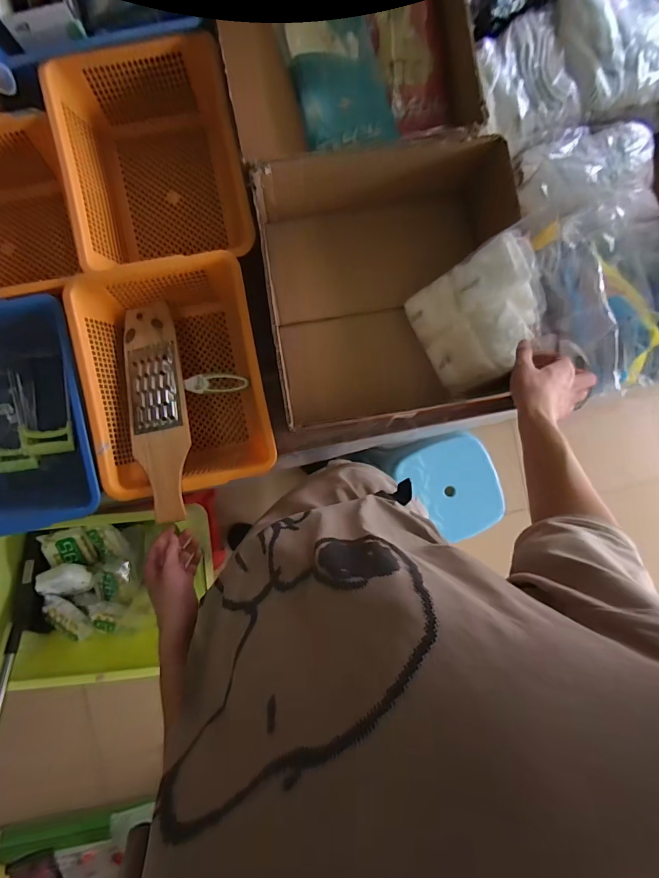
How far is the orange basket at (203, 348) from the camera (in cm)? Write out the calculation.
Opposite edges: (147, 261), (192, 491)
Actual size ~ 41.7 cm
Size in pixels = sqrt((192 - 147)**2 + (491 - 261)**2) = 234 px
Focal length ~ 400 px
Distance = focal length * actual size / size in pixels = 400 * 41.7 / 234 = 71.3 cm
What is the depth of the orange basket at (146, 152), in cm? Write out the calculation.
Opposite edges: (125, 46), (168, 257)
Actual size ~ 38.3 cm
Size in pixels = sqrt((168 - 125)**2 + (257 - 46)**2) = 215 px
Distance = focal length * actual size / size in pixels = 400 * 38.3 / 215 = 71.3 cm
